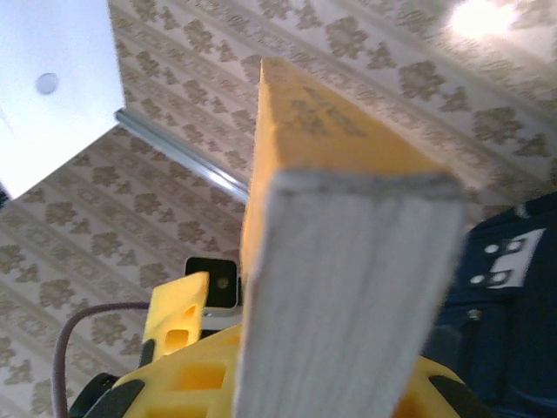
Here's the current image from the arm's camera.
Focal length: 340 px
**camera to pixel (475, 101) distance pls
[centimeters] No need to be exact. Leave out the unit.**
51

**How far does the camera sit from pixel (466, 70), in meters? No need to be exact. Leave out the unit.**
0.49

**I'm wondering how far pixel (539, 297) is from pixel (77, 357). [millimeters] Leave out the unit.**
770

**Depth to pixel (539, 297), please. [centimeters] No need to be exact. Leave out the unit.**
35

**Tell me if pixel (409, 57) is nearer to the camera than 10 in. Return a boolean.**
false

